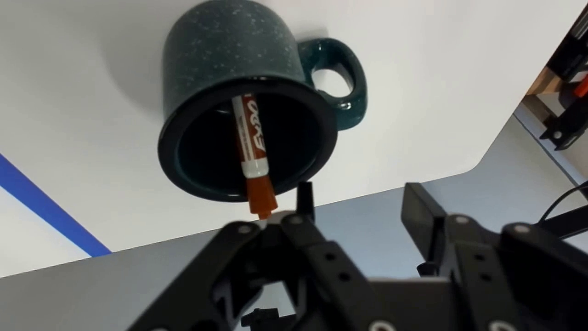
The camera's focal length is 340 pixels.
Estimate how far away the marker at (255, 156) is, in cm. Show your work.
True size ≈ 1.6 cm
Edge pixels: (241, 159), (266, 154)
Apparent size = sqrt((266 - 241)^2 + (159 - 154)^2) = 25 px
Depth = focal length * true size / apparent size = 340 * 1.6 / 25 = 21.8 cm
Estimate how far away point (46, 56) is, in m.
0.213
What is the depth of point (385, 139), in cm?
36.8
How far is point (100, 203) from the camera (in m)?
0.336
